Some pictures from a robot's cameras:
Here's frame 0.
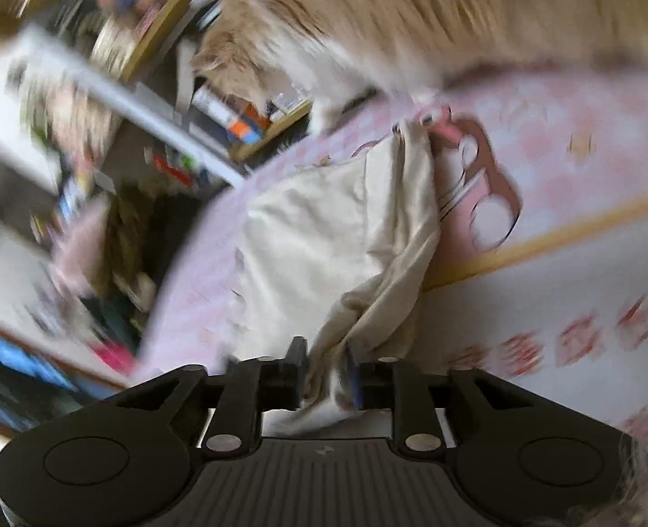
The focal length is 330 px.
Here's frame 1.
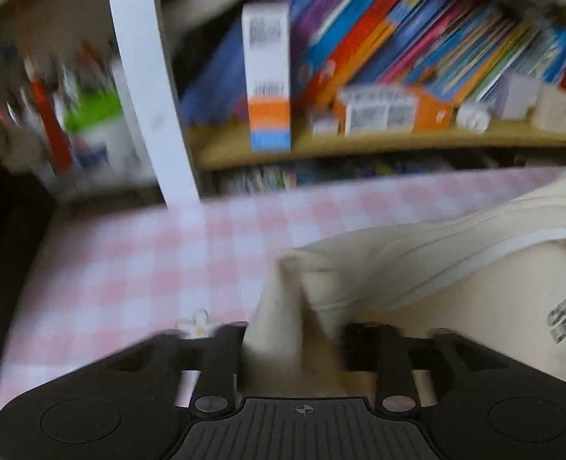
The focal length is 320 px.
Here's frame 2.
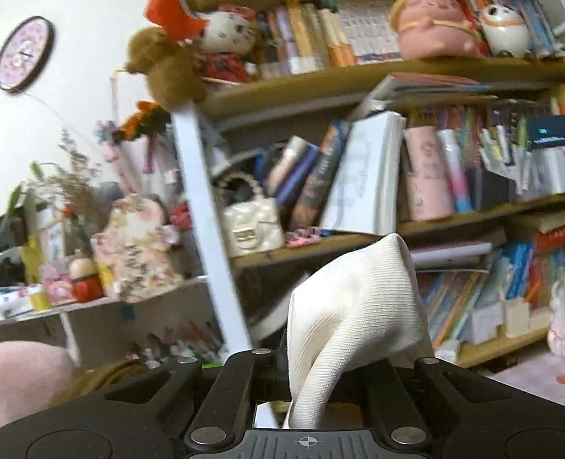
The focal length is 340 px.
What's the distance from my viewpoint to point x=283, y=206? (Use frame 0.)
0.431 m
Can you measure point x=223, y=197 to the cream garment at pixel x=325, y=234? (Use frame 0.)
0.431 m
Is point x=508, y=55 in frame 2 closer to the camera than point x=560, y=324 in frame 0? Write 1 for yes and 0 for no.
0
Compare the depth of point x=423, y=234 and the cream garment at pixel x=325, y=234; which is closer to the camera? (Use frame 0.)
Point x=423, y=234
